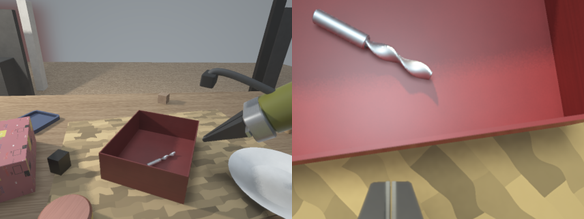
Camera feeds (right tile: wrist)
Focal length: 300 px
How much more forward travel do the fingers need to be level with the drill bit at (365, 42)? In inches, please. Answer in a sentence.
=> Projected onto the approach axis, the distance from the fingertips to the drill bit at (365, 42) comes to 4.6in.
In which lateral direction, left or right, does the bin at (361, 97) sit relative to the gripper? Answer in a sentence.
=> Relative to the gripper, the bin at (361, 97) is on the left.
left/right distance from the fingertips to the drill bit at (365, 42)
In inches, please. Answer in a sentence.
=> Relative to the jaws, the side-to-side position of the drill bit at (365, 42) is 0.7in to the left.
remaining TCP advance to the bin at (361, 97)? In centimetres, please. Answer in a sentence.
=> The along-axis distance from the fingertips to the bin at (361, 97) works out to 9.7cm.
